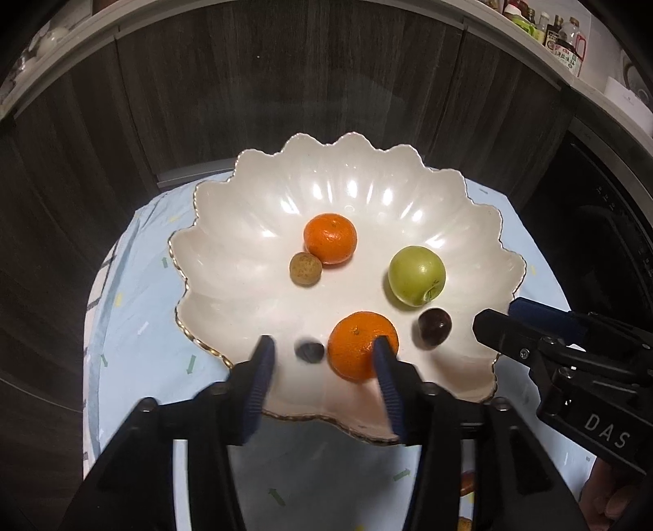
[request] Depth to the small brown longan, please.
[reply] 0.198 m
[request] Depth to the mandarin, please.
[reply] 0.202 m
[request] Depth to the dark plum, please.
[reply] 0.162 m
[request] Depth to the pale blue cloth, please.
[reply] 0.177 m
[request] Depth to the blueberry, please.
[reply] 0.179 m
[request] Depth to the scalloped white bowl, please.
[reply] 0.227 m
